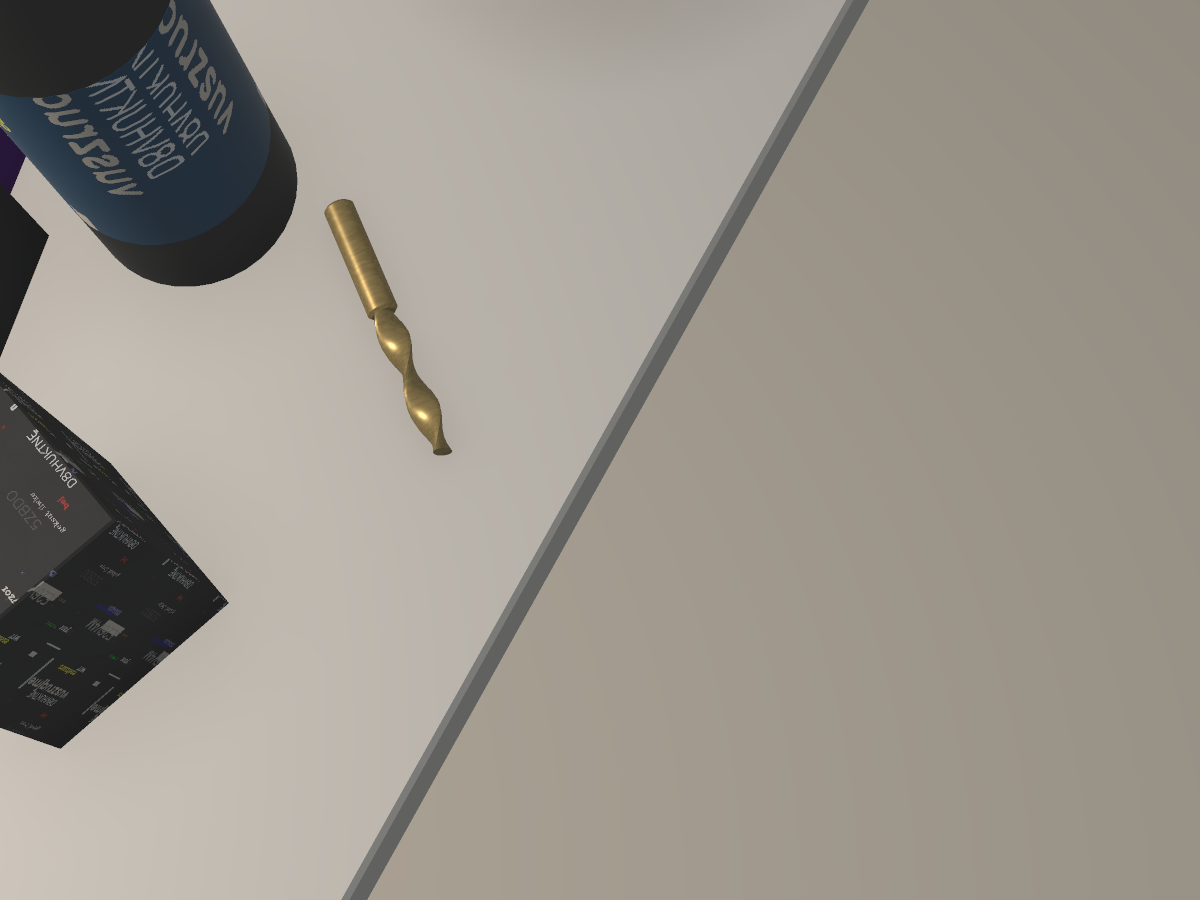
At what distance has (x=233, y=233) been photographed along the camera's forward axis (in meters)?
0.65

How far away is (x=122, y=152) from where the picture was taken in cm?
57.6

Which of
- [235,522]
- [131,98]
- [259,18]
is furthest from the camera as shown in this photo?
[259,18]

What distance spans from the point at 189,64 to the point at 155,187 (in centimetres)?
5.1

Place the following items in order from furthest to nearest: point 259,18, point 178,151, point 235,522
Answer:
point 259,18 > point 235,522 > point 178,151

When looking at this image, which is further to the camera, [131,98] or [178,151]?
[178,151]

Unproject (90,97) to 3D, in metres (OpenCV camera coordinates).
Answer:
(-0.146, -0.101, 0.542)

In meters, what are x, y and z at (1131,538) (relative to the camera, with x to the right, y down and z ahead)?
(0.364, 0.061, 1.300)

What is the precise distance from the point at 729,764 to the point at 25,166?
72.6cm

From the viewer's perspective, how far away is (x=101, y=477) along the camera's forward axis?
59.2cm

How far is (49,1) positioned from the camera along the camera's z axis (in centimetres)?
49.8

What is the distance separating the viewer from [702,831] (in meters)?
1.27

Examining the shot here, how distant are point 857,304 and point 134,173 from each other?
84.0 cm

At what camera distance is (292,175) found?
2.234 ft

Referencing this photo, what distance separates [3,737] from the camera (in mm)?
640

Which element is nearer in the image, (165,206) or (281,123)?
(165,206)

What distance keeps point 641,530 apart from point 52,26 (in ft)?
2.82

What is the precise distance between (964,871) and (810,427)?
32.0 cm

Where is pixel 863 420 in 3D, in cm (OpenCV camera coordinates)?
(18.6, -2.1, 133.8)

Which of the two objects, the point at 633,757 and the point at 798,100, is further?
the point at 633,757

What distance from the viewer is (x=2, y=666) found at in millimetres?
553

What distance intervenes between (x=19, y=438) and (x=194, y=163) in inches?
4.45

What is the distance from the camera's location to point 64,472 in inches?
21.15
